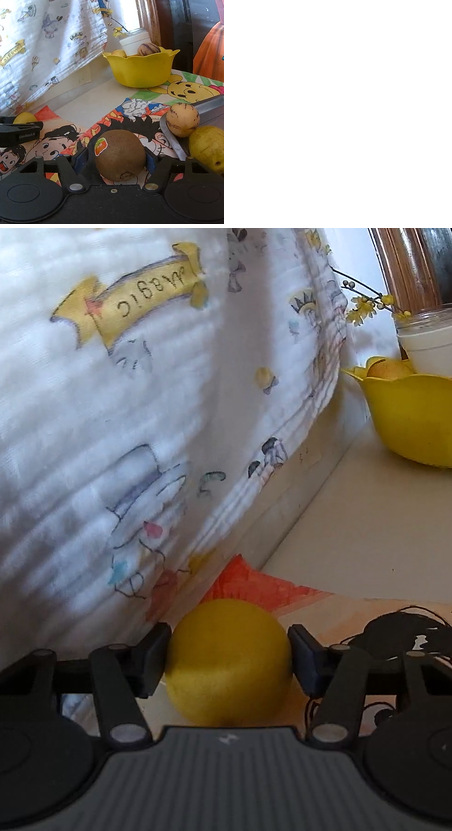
How far would I have to move to get from the yellow bowl at (x=140, y=70) to the white jar at (x=135, y=43) in a straight line in mm? Number only.
Answer: 72
How far off is the striped pepino at (x=182, y=120) from whoever took this picture in mm? Number only.
Answer: 149
i need the depth for the green-yellow pear at (x=210, y=149)
I need it in mm. Number only.
Answer: 95
Give the depth of the brown kiwi at (x=120, y=155) relative to the camera. I need it in mm. Number only.
Answer: 105
For the striped melon fruit at (x=149, y=49) and the surface at (x=205, y=120), whose distance to the camera is larger?
Answer: striped melon fruit at (x=149, y=49)
What's the range from the camera to the white jar at (x=135, y=43) in mm? Number only.
Answer: 282
